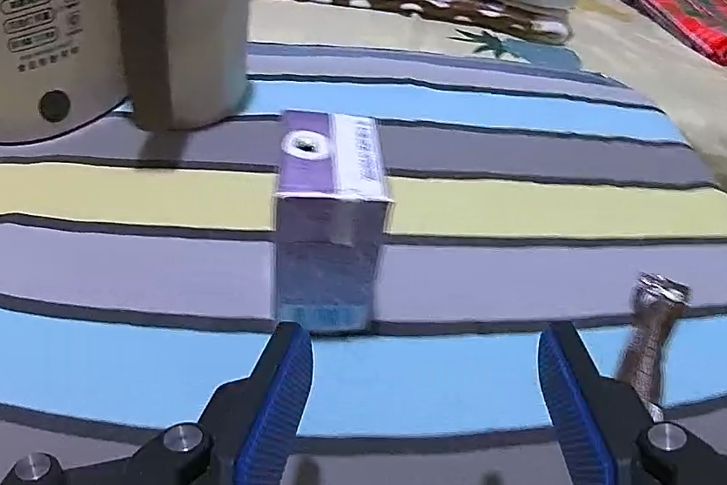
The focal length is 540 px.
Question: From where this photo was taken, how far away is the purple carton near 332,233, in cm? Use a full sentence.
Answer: From the lens, the purple carton near 332,233 is about 16.9 cm away.

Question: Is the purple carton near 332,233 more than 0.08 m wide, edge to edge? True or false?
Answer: false

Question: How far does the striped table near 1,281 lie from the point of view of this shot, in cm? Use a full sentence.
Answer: The camera sees the striped table near 1,281 at a depth of 18.1 cm.

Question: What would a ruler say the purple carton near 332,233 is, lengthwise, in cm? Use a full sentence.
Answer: In the real world, the longest dimension of the purple carton near 332,233 is about 8.3 cm.

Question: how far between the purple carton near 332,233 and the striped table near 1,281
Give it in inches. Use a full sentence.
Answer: The purple carton near 332,233 and the striped table near 1,281 are 6.4 in apart.

